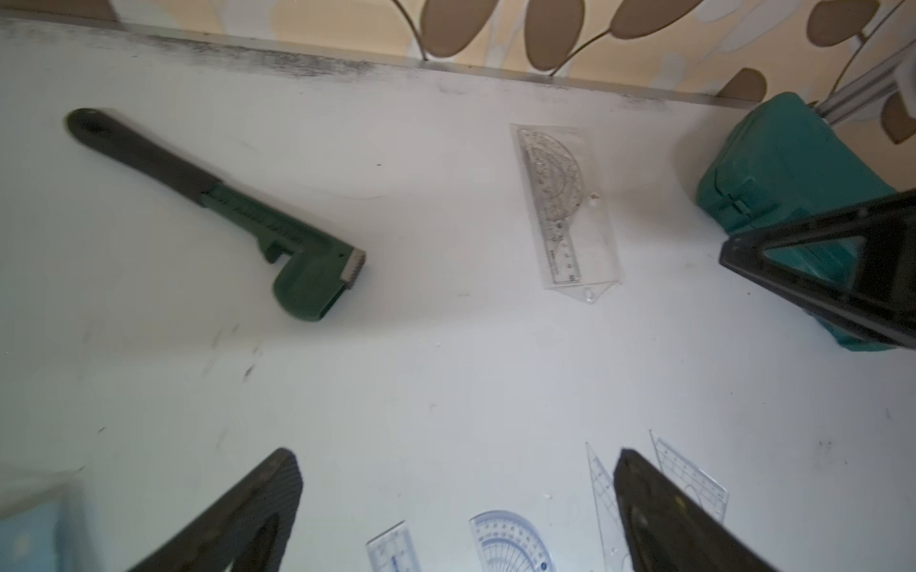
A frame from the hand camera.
- Euclidean distance to the green wrench at (223, 208) from fingertips (centimetres): 23.9
